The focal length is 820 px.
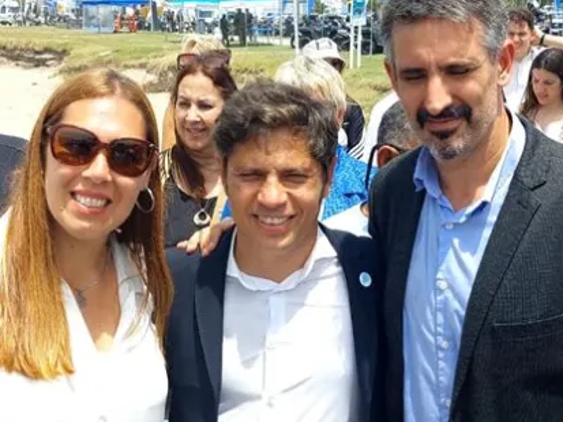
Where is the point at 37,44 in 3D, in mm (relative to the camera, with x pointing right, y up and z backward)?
(-10903, 7495, -37936)

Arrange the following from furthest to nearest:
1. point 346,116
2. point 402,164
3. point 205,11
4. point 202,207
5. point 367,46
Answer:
point 205,11
point 367,46
point 346,116
point 202,207
point 402,164

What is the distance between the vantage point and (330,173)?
234cm

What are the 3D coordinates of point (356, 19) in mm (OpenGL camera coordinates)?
(2321, 5872, -25155)

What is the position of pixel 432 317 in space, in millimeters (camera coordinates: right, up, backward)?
(405, -286, -2160)

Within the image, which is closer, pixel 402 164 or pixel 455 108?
pixel 455 108

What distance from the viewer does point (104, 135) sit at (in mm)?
2136

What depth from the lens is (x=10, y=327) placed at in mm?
1998

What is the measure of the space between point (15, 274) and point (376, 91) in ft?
55.5

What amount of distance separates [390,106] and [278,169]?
2.56 m

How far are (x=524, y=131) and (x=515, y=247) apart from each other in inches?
14.3

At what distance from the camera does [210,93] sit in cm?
418

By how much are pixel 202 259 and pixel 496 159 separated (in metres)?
0.86

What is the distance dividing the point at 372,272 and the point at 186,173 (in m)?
1.92

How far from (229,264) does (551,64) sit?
14.6ft

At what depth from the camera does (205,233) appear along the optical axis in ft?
8.60

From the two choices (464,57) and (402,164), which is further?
(402,164)

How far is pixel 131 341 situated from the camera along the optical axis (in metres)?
2.16

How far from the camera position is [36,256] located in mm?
2086

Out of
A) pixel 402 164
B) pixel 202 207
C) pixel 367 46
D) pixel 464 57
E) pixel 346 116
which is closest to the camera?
pixel 464 57

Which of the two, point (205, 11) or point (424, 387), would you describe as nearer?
point (424, 387)

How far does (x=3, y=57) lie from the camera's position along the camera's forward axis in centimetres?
3768

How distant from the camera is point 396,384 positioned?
7.50 ft
